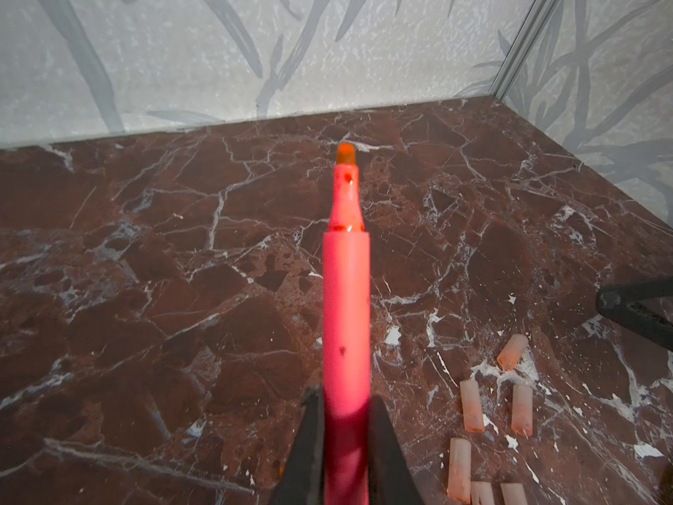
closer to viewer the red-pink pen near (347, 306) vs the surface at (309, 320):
red-pink pen near (347, 306)
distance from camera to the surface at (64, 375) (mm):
218
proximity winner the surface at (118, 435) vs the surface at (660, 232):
surface at (118, 435)
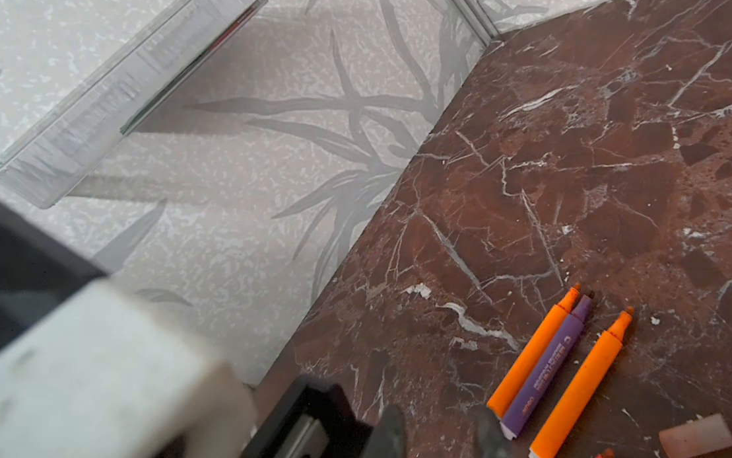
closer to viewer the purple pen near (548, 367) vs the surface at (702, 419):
surface at (702, 419)
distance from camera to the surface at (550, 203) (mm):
442
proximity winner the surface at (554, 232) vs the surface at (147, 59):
surface at (554, 232)
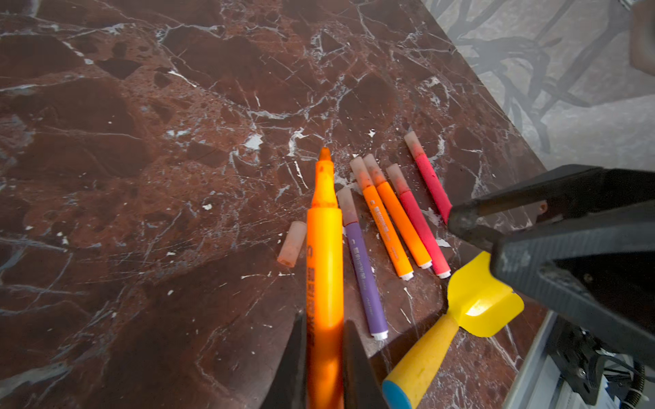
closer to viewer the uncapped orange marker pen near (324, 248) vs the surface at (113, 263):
uncapped orange marker pen near (324, 248)
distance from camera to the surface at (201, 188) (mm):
196
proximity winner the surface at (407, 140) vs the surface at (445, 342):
surface at (445, 342)
